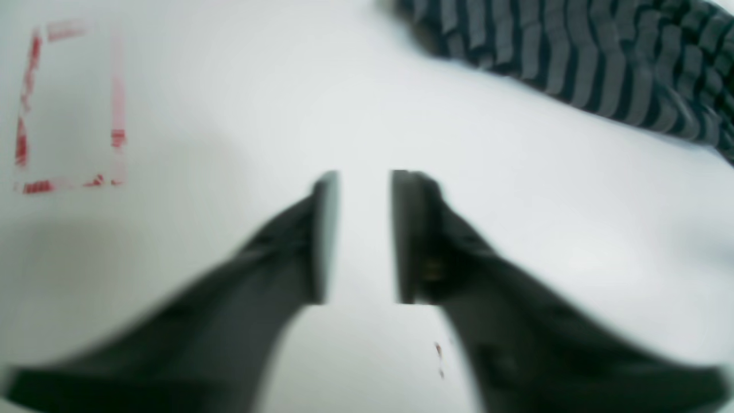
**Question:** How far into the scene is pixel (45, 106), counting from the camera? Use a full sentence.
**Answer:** Along the camera's viewing axis, pixel (45, 106) is 25.6cm out.

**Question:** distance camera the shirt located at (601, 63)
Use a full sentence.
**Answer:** Judging by eye, the shirt located at (601, 63) is 30.3cm from the camera.

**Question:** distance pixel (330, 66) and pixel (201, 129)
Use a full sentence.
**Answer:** As the crow flies, pixel (330, 66) to pixel (201, 129) is 12.6cm.

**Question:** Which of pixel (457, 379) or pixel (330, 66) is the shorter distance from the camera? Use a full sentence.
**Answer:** Weighing pixel (457, 379) against pixel (330, 66) for camera distance, the nearer is pixel (457, 379).

